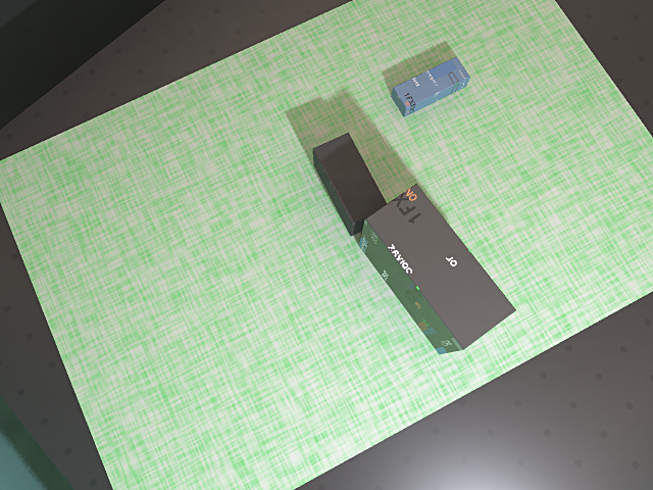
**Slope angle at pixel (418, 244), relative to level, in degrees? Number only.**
0

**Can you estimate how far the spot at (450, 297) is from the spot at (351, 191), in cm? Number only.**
14.3

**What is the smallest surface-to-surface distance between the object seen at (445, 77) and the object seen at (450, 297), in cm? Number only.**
11.0

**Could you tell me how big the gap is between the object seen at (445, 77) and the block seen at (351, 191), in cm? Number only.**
7.1

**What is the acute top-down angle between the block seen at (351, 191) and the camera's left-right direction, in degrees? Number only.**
64

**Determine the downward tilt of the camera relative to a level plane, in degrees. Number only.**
76

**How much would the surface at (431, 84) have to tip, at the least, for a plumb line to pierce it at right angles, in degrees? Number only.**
0

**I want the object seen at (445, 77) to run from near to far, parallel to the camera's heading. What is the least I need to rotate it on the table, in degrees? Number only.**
64

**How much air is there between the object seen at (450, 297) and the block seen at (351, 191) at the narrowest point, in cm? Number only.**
0.7

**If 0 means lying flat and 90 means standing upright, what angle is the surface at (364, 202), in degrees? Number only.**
0

